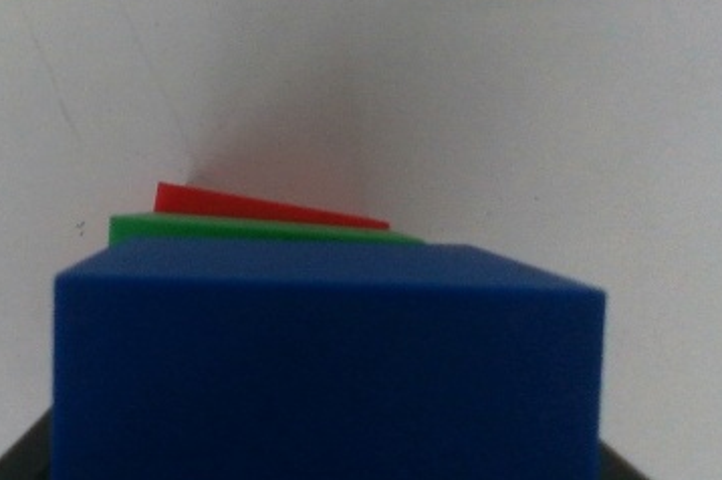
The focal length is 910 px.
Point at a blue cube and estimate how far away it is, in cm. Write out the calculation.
Pixel: (329, 396)
Edges: (53, 419), (597, 419)
Apparent size = 597 - 53 = 544 px
Real size ≈ 5.6 cm
Depth = focal length * real size / apparent size = 910 * 5.6 / 544 = 9.4 cm
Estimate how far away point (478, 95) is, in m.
0.243
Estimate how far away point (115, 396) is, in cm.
9.2
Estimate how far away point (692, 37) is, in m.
0.243
